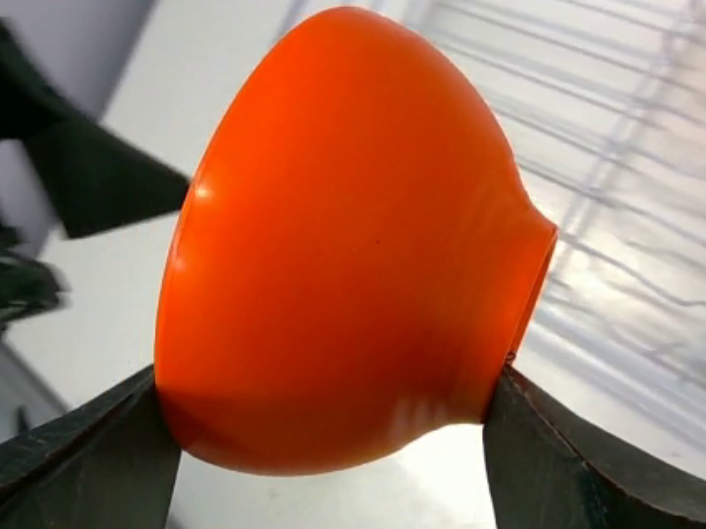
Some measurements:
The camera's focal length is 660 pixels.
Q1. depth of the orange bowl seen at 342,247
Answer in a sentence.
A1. It's roughly 11.4 centimetres from the lens.

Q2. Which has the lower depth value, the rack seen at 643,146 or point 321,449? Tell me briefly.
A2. Point 321,449, by the look of it.

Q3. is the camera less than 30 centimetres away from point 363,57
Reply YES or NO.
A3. YES

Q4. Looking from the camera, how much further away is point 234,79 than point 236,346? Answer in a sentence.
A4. I'd say 50.8 centimetres.

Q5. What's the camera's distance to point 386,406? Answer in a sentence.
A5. That's 12.4 centimetres.

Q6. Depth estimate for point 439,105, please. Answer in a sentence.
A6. I'd say 12.6 centimetres.

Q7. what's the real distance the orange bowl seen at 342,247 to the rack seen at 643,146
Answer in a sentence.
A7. They're about 38.2 centimetres apart.

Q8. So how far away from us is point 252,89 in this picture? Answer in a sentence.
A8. The camera is 11.8 centimetres from point 252,89.

